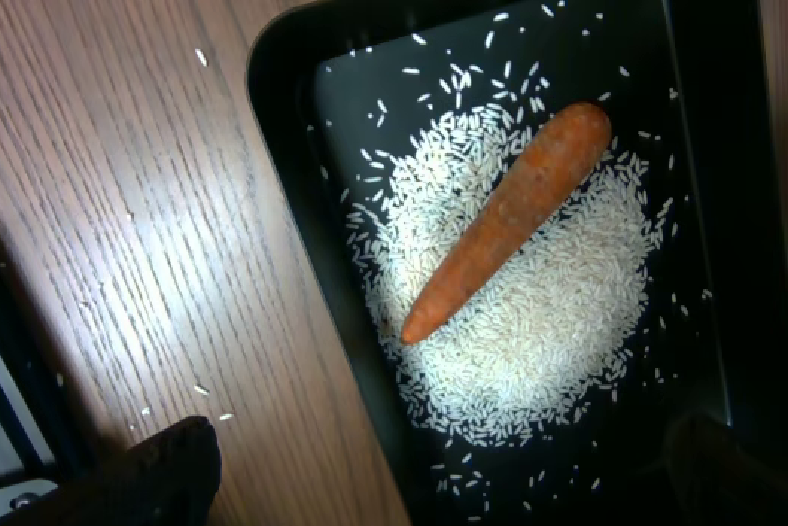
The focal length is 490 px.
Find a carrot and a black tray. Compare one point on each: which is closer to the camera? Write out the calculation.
Carrot: pixel (557, 161), depth ~ 19.5 cm
Black tray: pixel (729, 356), depth ~ 25.1 cm
Compare the depths: 19.5 < 25.1
Closer to the camera: carrot
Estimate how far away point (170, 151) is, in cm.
20.5
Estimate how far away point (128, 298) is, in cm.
21.9
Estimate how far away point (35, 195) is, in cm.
20.4
